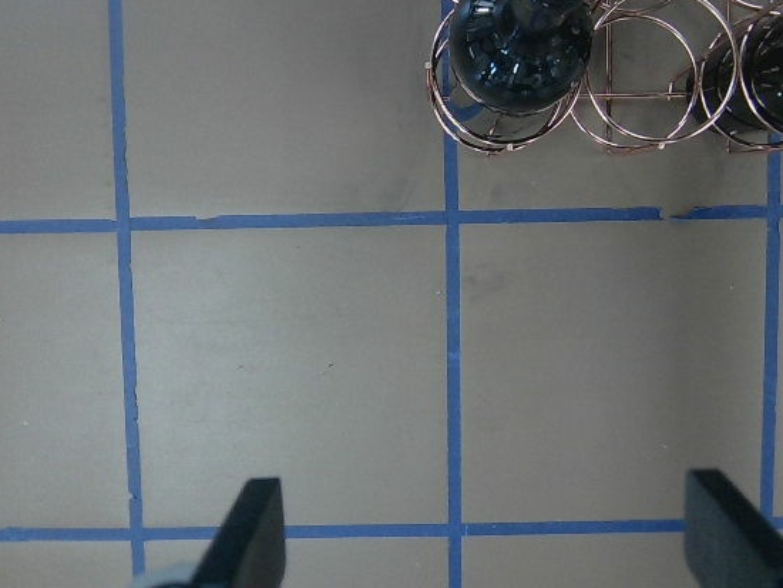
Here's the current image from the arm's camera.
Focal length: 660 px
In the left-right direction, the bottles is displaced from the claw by 2.8 cm right.
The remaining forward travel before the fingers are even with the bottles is 15.1 cm.
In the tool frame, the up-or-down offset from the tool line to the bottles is 13.5 cm up.
